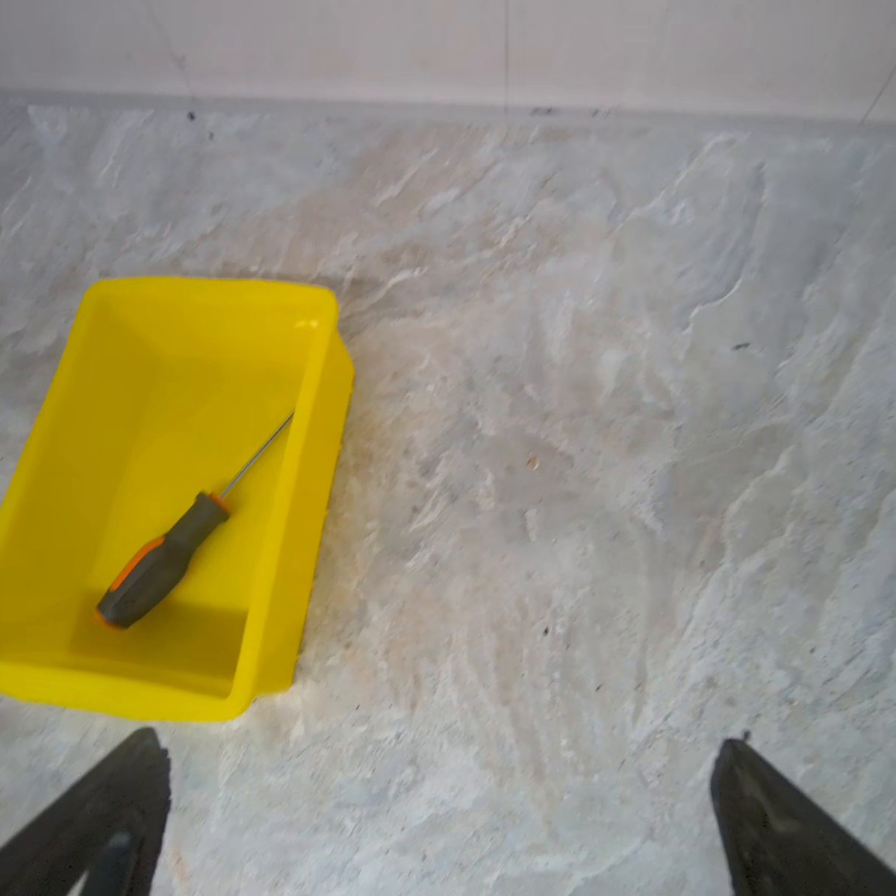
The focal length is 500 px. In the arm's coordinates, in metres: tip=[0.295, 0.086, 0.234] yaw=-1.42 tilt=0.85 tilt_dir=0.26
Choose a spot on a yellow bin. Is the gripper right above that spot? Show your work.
Yellow bin: at (19, 497)
Where the gripper would land: (500, 705)
Offset right in the picture ≈ -0.286 m
Offset up in the picture ≈ 0.111 m
Picture right, in the arm's axes = (cos(yaw), sin(yaw)) = (cos(-1.42), sin(-1.42)) = (0.150, -0.989)
Picture up, in the arm's axes = (-sin(yaw), cos(yaw)) = (0.989, 0.150)
Move = offset right × picture right + offset up × picture up = -0.286 × (0.150, -0.989) + 0.111 × (0.989, 0.150) = (0.067, 0.300) m
Goal = tip + move = (0.295, 0.086) + (0.067, 0.300) = (0.362, 0.386) m
Length of the move = √(0.067² + 0.300²) = 0.307 m
Lined up (within 0.02 m)? 0.307 ≥ 0.02, so no
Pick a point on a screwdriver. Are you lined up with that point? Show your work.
Screwdriver: at (167, 555)
Where the gripper would land: (500, 705)
Offset right in the picture ≈ -0.220 m
Offset up in the picture ≈ 0.088 m
Picture right, in the arm's axes = (cos(yaw), sin(yaw)) = (cos(-1.42), sin(-1.42)) = (0.150, -0.989)
Picture up, in the arm's axes = (-sin(yaw), cos(yaw)) = (0.989, 0.150)
Move = offset right × picture right + offset up × picture up = -0.220 × (0.150, -0.989) + 0.088 × (0.989, 0.150) = (0.054, 0.231) m
Goal = tip + move = (0.295, 0.086) + (0.054, 0.231) = (0.349, 0.317) m
Length of the move = √(0.054² + 0.231²) = 0.237 m
Lined up (within 0.02 m)? 0.237 ≥ 0.02, so no
